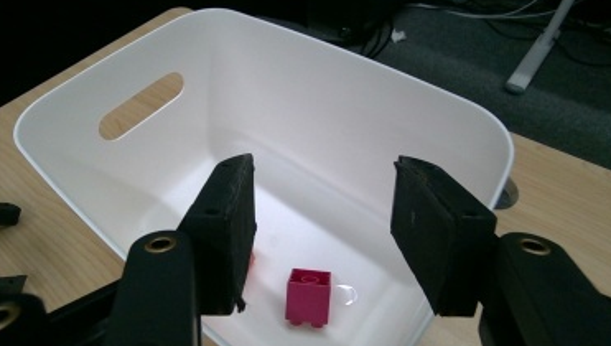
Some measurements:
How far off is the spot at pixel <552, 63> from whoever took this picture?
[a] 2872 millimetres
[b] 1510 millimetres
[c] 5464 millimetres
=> b
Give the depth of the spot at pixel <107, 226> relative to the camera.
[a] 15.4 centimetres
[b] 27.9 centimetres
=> b
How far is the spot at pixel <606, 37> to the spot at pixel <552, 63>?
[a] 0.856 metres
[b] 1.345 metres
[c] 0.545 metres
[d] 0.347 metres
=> d
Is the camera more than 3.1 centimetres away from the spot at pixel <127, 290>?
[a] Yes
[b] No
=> a
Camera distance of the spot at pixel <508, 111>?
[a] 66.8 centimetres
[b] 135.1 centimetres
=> b
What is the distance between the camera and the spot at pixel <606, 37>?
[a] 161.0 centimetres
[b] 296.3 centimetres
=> a
